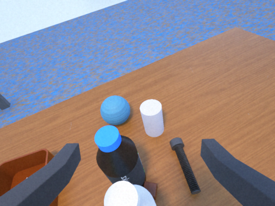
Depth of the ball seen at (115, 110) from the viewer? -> 0.349 metres
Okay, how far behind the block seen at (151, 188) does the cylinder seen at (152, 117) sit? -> 0.041 metres
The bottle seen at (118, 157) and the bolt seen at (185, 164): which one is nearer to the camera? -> the bottle
